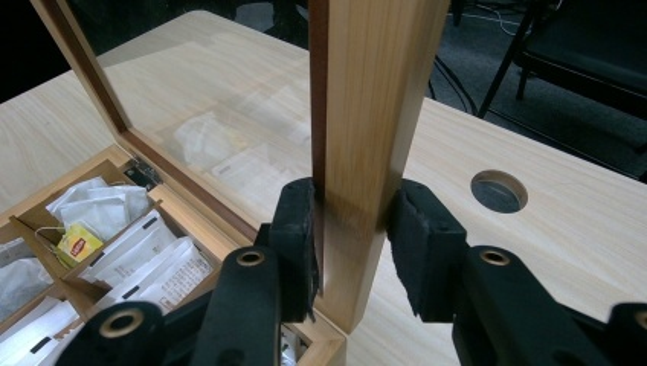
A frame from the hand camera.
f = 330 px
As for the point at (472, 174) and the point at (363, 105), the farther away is the point at (472, 174).
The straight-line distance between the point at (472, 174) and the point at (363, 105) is twenty-eight centimetres.
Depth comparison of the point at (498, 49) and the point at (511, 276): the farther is the point at (498, 49).
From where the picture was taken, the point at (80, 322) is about nineteen centimetres away.
